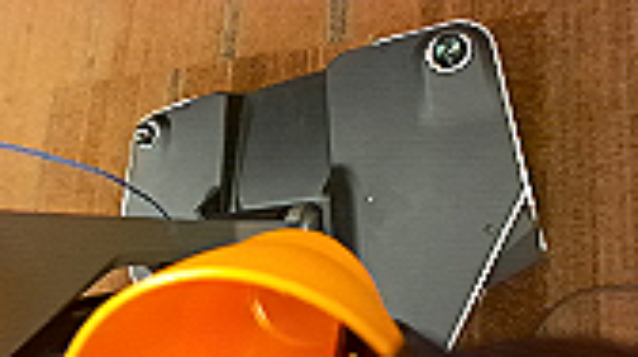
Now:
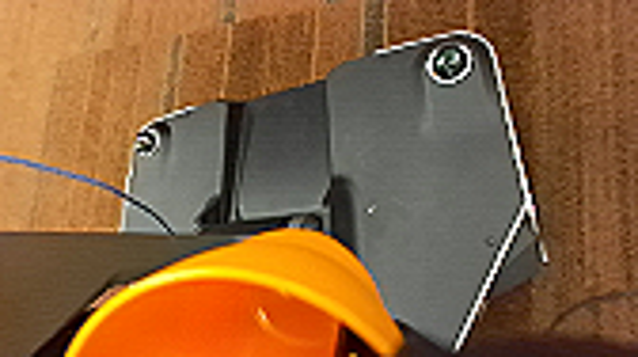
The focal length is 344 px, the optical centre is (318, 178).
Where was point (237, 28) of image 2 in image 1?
[237, 63]
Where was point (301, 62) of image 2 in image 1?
hidden
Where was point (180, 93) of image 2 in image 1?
hidden
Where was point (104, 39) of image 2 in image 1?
[101, 69]
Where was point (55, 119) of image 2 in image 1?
[52, 149]
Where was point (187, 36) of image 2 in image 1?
[187, 69]
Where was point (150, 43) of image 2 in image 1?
[148, 75]
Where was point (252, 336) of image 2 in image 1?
moved
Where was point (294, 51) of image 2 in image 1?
hidden
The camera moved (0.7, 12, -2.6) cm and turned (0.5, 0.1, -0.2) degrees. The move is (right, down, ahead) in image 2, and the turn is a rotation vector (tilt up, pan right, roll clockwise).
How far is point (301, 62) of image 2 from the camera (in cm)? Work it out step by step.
Match in image 1: hidden, so can't triangulate
Estimated depth ≈ 88.0 cm
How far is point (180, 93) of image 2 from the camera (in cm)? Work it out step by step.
Match in image 1: hidden, so can't triangulate
Estimated depth ≈ 103.2 cm
